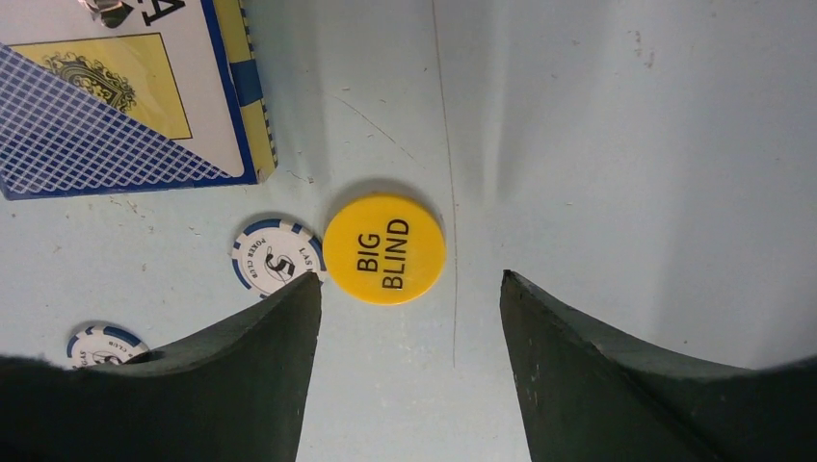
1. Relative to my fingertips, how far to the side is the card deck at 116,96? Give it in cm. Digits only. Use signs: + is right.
-9.2
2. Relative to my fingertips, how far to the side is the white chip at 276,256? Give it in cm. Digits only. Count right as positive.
-5.6
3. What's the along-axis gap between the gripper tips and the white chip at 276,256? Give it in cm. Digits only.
2.1
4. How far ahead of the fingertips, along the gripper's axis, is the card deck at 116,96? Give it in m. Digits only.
0.032
